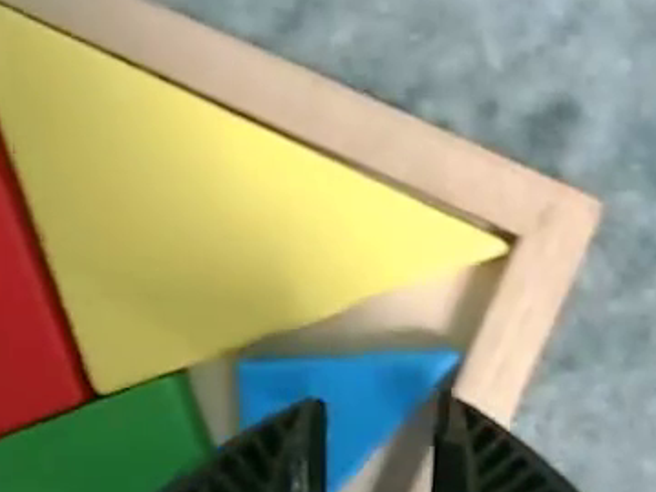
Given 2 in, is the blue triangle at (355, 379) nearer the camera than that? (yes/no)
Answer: no
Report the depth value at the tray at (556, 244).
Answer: Estimated at 127 mm.
